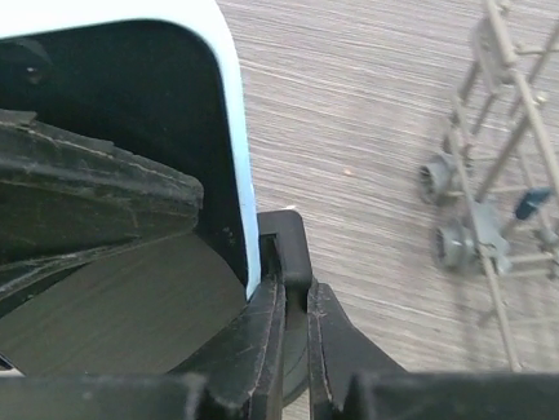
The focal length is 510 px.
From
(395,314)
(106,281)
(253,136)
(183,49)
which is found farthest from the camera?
(253,136)

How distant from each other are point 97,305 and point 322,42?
0.336 m

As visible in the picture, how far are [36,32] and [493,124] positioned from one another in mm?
366

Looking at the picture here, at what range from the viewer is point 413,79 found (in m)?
0.401

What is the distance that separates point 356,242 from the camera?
13.38 inches

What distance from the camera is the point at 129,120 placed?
0.287 ft

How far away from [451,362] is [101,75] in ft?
0.923

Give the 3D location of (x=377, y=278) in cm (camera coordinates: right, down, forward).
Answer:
(6.4, 4.5, 32.7)

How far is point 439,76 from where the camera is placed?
40.1 centimetres

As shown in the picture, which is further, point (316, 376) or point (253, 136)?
point (253, 136)

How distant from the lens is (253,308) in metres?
0.118

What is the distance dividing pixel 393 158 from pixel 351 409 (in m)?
0.342

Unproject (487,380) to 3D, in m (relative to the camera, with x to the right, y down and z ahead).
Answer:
(0.014, 0.011, 0.033)

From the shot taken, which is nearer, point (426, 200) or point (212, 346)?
point (212, 346)

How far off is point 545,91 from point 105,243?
1.275ft

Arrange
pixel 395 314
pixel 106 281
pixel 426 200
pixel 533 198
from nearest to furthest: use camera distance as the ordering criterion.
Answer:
pixel 106 281
pixel 533 198
pixel 395 314
pixel 426 200

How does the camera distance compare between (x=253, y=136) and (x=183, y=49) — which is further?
(x=253, y=136)

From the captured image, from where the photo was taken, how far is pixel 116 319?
0.151 meters

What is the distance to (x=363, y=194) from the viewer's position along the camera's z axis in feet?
1.169

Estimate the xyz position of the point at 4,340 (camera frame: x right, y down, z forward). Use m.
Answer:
(-0.079, 0.038, 0.147)

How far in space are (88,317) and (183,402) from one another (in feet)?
0.391

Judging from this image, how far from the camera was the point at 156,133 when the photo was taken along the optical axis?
9.1cm

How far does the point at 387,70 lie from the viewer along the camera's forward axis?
0.406 metres
